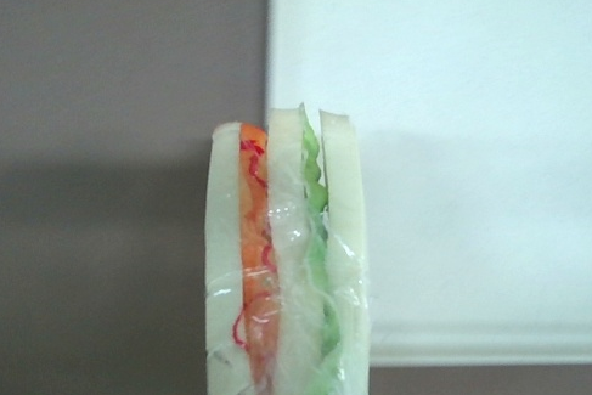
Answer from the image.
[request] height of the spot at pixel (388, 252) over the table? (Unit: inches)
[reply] 0.0
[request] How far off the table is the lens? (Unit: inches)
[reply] 9.1
